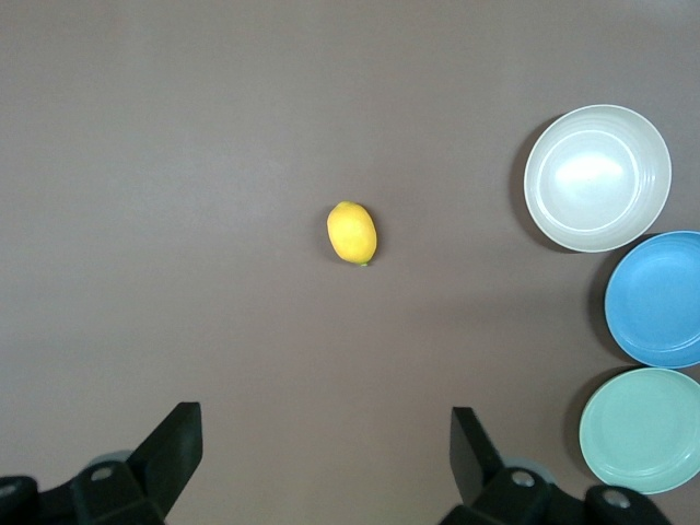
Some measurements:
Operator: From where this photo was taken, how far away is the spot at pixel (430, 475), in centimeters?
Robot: ~65.9 centimeters
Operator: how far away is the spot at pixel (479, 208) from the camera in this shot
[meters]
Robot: ~0.605 meters
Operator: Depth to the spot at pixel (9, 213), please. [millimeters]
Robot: ~624 millimeters
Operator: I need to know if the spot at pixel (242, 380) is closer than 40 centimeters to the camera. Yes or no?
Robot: No
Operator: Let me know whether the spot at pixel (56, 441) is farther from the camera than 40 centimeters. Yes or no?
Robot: Yes
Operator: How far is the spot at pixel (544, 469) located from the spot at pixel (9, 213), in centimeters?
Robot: ~89.8 centimeters
